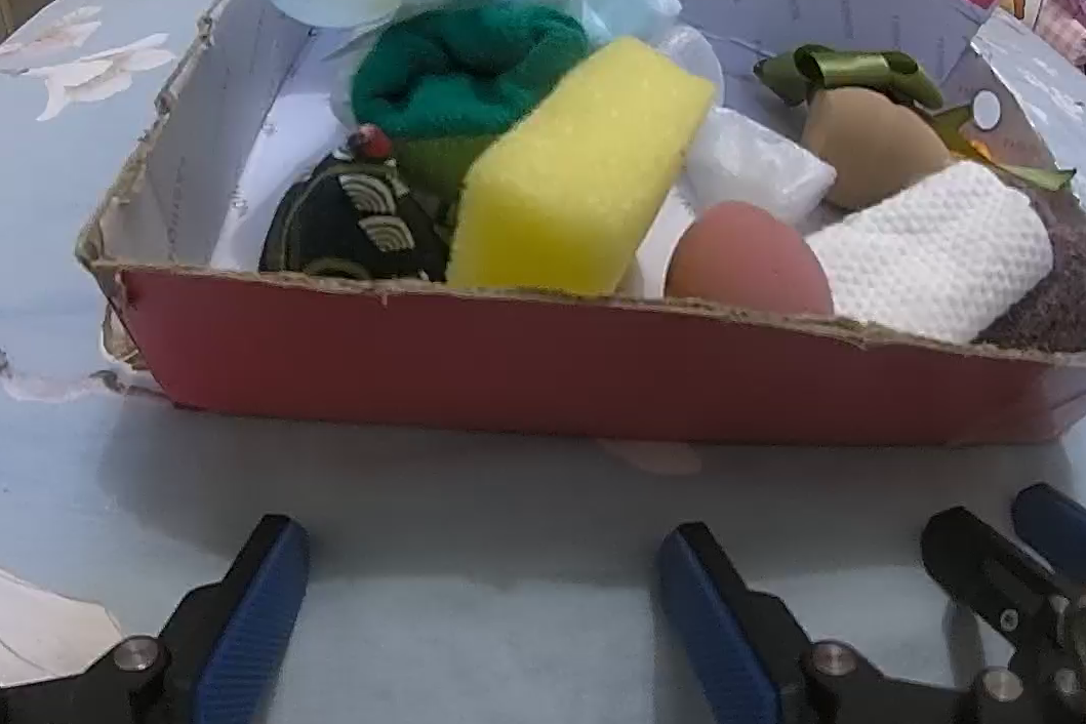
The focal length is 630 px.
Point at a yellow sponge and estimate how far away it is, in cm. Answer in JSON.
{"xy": [560, 203], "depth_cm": 8.7}
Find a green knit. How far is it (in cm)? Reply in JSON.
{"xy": [469, 69], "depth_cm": 11.6}
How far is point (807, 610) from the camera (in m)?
0.112
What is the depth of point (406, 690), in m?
0.098
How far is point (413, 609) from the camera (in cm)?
10.7
